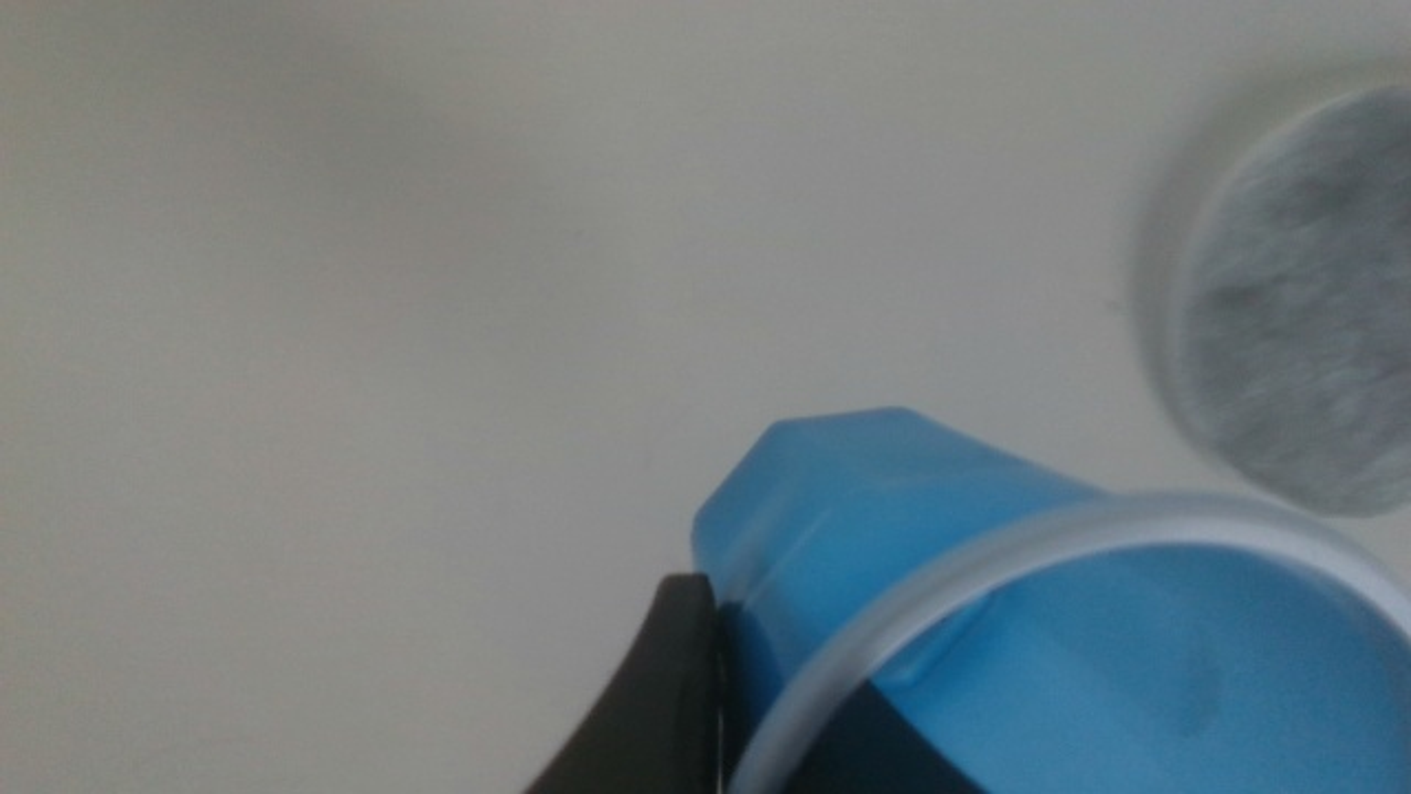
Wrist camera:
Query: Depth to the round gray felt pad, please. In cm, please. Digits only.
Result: 20.7
